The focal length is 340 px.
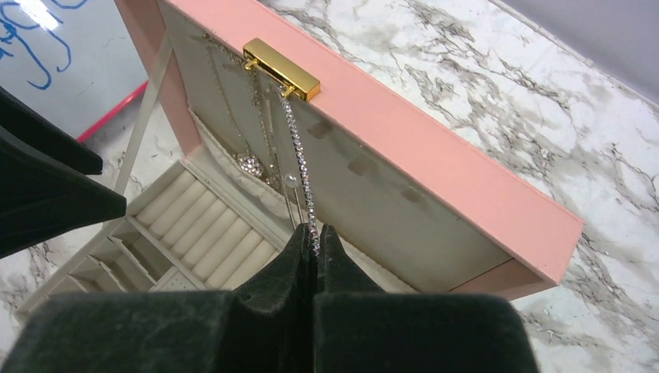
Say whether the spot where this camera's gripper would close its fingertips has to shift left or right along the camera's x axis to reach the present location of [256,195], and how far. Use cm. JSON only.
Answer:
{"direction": "left", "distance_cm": 5.1}

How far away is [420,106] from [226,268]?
28.3 centimetres

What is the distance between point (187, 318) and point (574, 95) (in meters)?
0.505

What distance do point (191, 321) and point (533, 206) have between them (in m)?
0.115

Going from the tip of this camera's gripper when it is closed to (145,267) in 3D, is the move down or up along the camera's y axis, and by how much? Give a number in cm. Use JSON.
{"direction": "down", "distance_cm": 4.7}

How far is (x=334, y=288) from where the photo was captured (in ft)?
0.258

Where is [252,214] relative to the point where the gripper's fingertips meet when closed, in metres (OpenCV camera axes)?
(-0.060, 0.003, 0.129)

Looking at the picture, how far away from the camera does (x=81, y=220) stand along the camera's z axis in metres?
0.187

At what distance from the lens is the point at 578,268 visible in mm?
340

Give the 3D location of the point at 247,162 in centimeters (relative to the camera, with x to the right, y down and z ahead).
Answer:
(-6.0, -1.8, 24.0)

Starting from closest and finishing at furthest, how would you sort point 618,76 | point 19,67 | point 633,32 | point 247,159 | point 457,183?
point 457,183 < point 247,159 < point 19,67 < point 633,32 < point 618,76

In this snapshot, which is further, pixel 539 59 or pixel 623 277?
pixel 539 59

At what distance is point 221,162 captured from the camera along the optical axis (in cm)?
25.2

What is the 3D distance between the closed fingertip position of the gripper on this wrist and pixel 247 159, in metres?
0.113

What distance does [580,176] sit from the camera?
1.225ft

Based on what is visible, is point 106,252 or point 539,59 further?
point 539,59

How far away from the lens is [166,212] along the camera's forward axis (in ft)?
0.941

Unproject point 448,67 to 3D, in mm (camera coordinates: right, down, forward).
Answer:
(146, -151, 421)

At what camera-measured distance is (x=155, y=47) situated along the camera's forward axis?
19.7 centimetres

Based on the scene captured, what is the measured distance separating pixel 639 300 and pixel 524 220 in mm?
340

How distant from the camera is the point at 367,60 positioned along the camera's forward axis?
0.424 meters

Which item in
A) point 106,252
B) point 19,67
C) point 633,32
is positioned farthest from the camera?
point 633,32

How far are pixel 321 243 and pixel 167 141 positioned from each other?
0.335 meters

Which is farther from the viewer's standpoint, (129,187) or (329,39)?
(329,39)

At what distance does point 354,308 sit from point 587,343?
0.397 m

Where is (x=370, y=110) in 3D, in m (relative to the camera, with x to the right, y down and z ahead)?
(0.014, -0.029, 0.125)

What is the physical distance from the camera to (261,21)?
0.138 m
